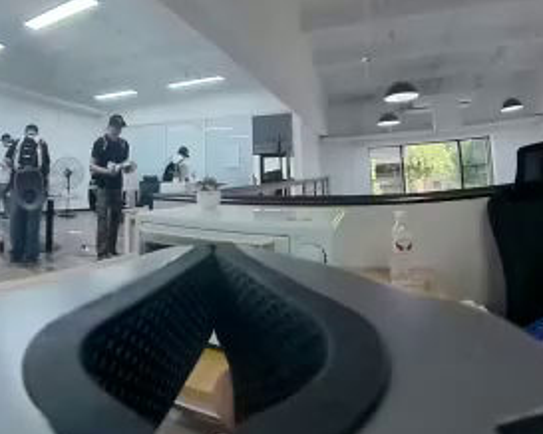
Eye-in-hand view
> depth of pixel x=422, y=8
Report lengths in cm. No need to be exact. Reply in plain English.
The estimated depth of pixel x=422, y=8 from the camera is 344 centimeters.
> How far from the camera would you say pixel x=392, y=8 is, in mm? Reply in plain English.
The camera sees pixel x=392, y=8 at a depth of 3541 millimeters.
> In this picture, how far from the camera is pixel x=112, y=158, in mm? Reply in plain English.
Seen from the camera, pixel x=112, y=158 lies at a depth of 3124 millimeters.
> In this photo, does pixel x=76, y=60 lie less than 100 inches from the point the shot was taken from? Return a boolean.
False
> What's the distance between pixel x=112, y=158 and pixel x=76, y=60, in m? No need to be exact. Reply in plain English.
The distance separating pixel x=112, y=158 and pixel x=76, y=60 is roughly 3.28 meters.
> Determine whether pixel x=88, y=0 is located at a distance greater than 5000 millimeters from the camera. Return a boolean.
False
